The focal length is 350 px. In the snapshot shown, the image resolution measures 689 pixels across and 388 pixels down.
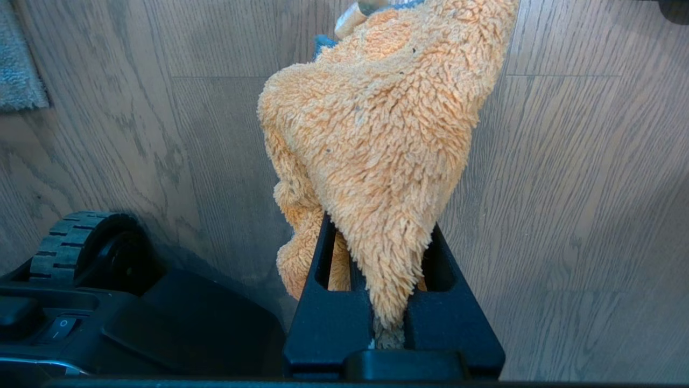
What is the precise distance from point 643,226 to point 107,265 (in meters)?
0.708

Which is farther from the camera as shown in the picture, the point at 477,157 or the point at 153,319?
the point at 477,157

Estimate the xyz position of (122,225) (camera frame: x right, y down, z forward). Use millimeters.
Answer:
(-294, 45, 455)

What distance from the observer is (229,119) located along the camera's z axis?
422 millimetres

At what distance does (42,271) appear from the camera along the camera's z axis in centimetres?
38.0

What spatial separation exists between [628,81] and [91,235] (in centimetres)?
64.4

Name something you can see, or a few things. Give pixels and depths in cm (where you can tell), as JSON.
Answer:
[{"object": "orange-tan cloth", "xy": [377, 123]}, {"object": "wheel", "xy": [75, 236], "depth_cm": 39.5}]

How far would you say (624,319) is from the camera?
0.544 metres

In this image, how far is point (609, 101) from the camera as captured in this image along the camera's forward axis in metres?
0.397

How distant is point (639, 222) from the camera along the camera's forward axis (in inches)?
18.31

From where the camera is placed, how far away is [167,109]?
0.419m

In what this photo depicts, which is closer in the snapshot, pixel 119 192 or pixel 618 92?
pixel 618 92

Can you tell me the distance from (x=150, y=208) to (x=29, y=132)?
170mm

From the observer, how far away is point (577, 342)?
22.41 inches

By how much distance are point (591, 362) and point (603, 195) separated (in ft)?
1.100

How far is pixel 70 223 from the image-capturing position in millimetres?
405

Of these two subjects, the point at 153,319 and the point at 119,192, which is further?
the point at 119,192

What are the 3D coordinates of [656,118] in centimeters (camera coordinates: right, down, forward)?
(37.0, -8.7, 40.4)
